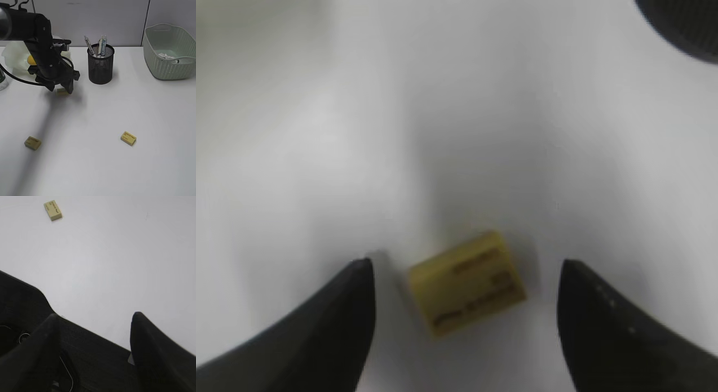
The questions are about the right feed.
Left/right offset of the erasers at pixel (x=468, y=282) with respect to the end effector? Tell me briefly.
Roughly 0.1 centimetres to the right.
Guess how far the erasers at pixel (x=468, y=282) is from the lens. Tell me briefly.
12.3 centimetres from the camera.
